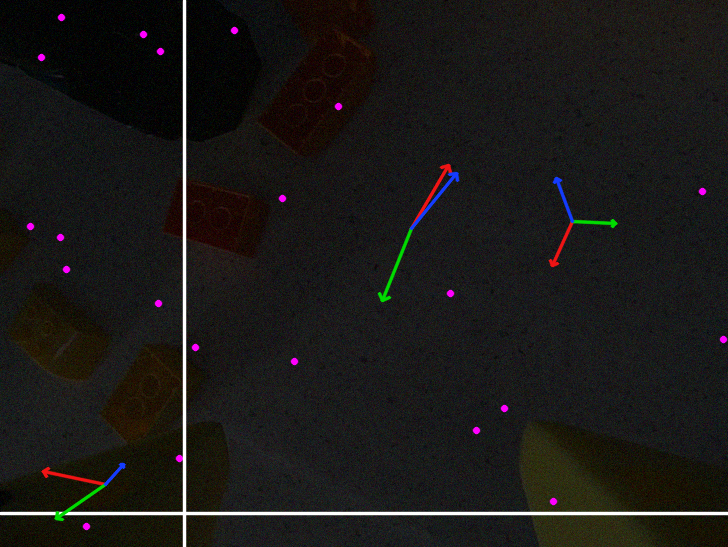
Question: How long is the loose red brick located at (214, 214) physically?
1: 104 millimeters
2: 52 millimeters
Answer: 2: 52 millimeters

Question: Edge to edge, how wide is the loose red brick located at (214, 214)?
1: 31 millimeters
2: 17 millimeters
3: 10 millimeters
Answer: 1: 31 millimeters

